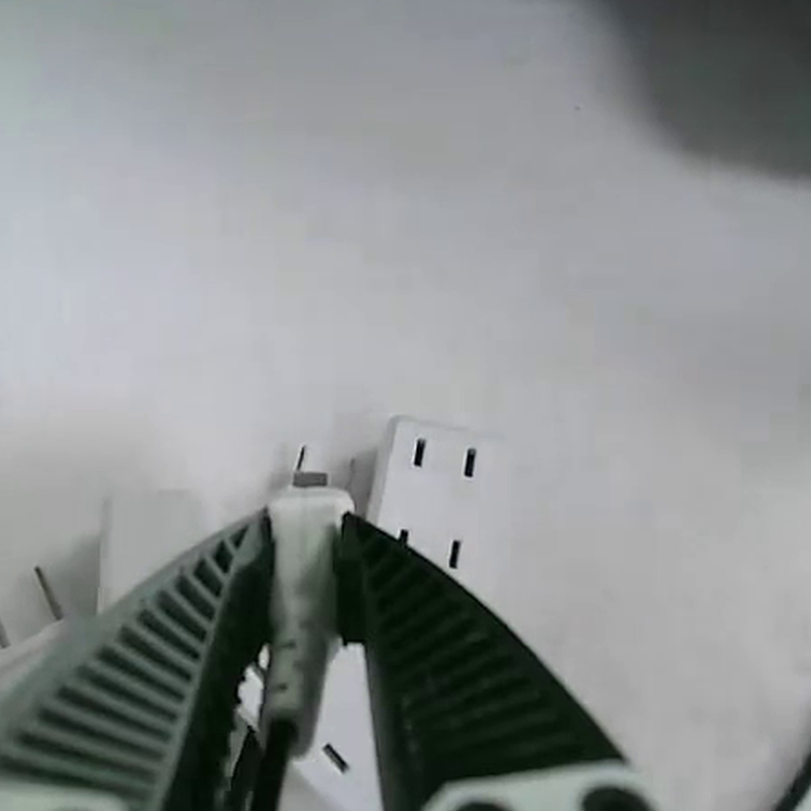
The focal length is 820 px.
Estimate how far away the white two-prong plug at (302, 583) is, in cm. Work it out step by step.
Physical span ≈ 3.7 cm
Edges: (287, 720), (313, 485)
Span in the image = √((313 − 287)² + (720 − 485)²) = 236 px
Depth = focal length × physical span ÷ span in the image = 820 × 3.7 ÷ 236 = 12.9 cm
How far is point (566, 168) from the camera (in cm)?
23.3
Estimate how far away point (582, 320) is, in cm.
21.9
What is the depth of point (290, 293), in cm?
21.8
